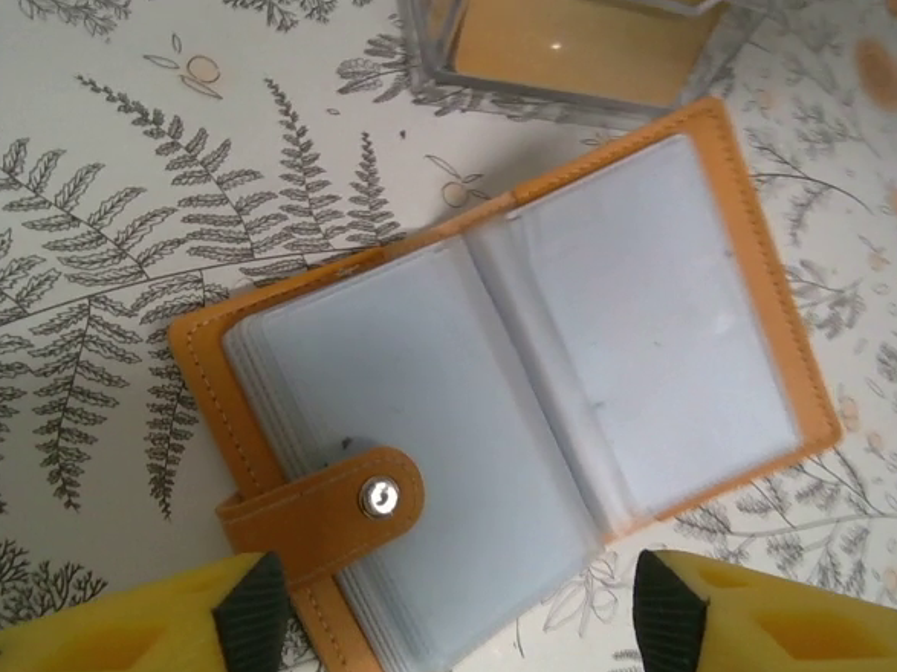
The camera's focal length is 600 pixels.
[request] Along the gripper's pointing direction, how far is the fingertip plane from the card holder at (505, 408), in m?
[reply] Approx. 0.07m
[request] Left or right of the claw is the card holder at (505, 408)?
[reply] Right
